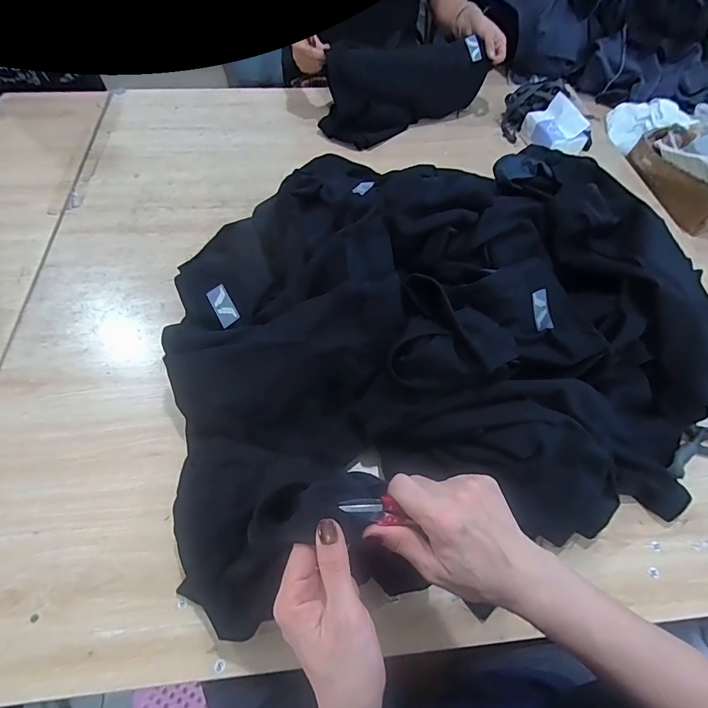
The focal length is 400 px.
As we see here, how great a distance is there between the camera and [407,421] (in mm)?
468

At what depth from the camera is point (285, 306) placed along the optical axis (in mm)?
487

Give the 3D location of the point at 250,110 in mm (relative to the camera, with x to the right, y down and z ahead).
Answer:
(-242, -570, 927)

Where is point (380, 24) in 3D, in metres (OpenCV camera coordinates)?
(0.062, -0.779, 0.936)

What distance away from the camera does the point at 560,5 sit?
0.976 m

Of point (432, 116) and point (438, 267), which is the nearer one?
point (438, 267)

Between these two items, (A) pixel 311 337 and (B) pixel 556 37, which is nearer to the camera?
(A) pixel 311 337

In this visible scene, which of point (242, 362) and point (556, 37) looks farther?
point (556, 37)

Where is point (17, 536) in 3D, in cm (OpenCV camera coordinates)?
(-39.6, 21.5, 46.6)

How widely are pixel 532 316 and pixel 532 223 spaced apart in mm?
131

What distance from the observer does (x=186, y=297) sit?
524mm

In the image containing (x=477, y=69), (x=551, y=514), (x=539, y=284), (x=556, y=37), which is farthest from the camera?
(x=556, y=37)

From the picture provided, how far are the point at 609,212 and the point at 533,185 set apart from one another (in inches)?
4.23

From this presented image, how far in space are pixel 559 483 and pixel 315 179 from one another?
0.492 metres

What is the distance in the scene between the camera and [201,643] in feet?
1.379

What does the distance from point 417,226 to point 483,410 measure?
0.238 metres

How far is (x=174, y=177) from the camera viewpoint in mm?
796

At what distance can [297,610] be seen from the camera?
0.824 ft

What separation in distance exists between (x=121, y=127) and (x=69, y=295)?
1.537ft

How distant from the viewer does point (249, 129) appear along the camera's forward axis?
2.898ft

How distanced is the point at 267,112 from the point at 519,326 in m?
0.784

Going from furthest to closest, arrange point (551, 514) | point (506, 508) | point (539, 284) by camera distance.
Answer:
point (539, 284)
point (551, 514)
point (506, 508)

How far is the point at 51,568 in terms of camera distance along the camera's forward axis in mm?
452
